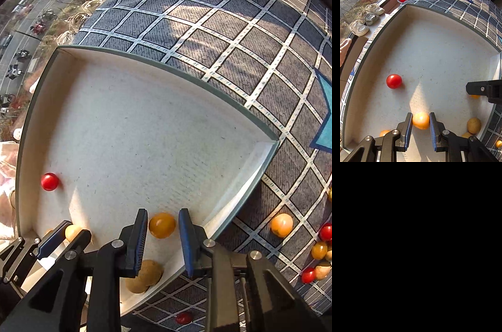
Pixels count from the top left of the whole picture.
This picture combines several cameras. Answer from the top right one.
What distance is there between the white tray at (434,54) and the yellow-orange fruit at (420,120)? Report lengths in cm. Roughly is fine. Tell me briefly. The distance is about 10 cm.
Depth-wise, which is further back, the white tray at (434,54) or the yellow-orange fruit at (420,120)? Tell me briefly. The white tray.
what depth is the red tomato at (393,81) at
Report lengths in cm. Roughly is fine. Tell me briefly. It's 11 cm away.
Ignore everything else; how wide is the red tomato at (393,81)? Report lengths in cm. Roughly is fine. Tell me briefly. Somewhere near 2 cm.
